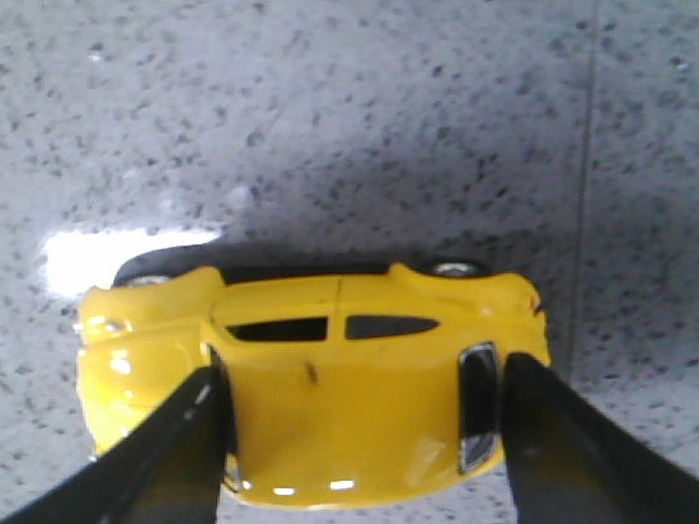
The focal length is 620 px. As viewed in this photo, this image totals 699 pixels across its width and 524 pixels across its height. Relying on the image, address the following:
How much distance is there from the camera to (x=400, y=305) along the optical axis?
11.8 cm

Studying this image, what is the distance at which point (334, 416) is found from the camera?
11.0 centimetres

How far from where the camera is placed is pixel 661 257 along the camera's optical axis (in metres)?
0.148

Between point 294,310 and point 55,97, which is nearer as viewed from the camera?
point 294,310

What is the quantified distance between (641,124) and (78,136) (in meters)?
0.127

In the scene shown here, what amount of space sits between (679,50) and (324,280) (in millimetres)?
93

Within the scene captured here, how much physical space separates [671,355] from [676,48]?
0.237 feet

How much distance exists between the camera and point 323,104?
0.139 m

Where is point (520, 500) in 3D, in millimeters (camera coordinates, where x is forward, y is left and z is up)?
(107, -29, -40)

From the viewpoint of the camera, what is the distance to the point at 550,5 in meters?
0.134

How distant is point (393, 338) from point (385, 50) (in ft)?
0.213

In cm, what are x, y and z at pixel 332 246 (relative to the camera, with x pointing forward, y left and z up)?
(14.7, 0.4, 0.4)

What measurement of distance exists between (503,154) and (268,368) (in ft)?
0.239

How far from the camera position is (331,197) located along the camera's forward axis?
0.145 metres

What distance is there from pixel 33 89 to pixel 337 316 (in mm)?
86

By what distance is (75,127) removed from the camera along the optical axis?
0.141m

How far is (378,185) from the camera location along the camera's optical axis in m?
0.144

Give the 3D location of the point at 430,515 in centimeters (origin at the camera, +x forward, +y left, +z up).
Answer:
(16.5, -2.1, -6.5)

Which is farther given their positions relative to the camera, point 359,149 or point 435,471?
point 359,149

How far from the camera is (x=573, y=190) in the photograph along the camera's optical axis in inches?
5.68
